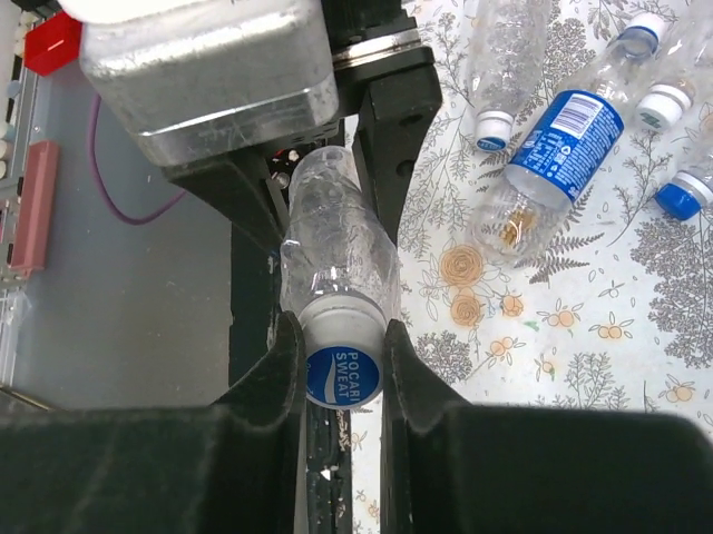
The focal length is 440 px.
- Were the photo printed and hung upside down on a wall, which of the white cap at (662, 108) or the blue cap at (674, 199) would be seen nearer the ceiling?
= the blue cap
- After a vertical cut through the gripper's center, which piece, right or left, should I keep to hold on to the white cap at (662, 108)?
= right
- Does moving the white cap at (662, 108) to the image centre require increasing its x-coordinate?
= no
